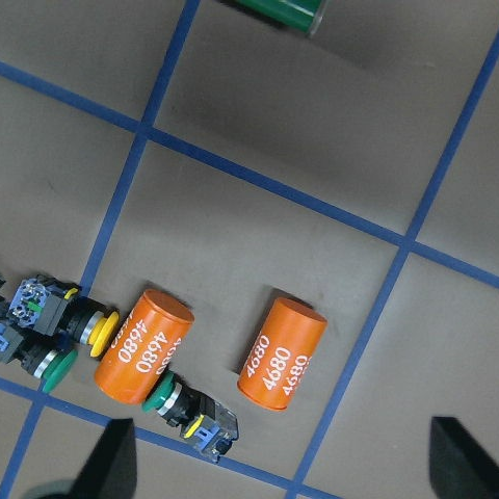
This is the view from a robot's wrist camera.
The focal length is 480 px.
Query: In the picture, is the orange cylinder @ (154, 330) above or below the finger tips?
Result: In the picture, the orange cylinder @ (154, 330) is above the finger tips.
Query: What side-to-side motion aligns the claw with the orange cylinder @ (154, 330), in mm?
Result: That's 84 mm to the left.
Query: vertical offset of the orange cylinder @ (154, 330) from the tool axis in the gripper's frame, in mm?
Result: It's 24 mm down in the gripper's frame.
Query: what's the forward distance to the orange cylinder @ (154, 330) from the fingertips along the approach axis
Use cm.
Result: 19.8 cm forward.
